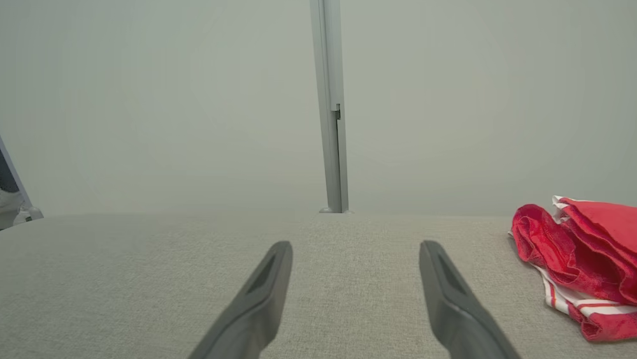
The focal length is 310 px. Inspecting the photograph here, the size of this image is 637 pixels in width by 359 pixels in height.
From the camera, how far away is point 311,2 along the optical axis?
0.713m

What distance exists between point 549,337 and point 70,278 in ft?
1.582

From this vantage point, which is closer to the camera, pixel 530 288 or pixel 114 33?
pixel 530 288

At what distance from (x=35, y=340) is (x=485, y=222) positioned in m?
0.511

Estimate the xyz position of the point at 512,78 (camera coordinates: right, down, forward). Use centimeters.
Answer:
(40.4, -21.3, 64.5)

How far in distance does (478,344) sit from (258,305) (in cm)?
5.3

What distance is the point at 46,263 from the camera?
404mm

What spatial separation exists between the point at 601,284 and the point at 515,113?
0.522 meters

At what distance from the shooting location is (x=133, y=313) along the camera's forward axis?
0.948 feet

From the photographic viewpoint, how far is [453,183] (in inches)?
29.08

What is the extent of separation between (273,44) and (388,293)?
650 mm

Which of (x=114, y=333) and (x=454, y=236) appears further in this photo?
(x=454, y=236)

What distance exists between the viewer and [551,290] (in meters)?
0.257

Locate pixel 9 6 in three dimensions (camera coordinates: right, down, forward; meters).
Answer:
(-0.770, -0.430, 0.867)

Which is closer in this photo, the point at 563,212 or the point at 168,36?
the point at 563,212

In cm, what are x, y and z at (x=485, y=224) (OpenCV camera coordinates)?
(23.2, 6.2, 41.2)

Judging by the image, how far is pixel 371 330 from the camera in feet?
0.774

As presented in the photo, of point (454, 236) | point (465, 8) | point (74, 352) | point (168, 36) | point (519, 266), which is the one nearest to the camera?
point (74, 352)

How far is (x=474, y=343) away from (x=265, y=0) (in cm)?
80.3

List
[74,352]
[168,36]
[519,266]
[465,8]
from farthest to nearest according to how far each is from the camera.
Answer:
[168,36] > [465,8] > [519,266] > [74,352]

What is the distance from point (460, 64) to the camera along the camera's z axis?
66.3cm

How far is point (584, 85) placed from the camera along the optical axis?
2.010 ft

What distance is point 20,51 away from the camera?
35.49 inches
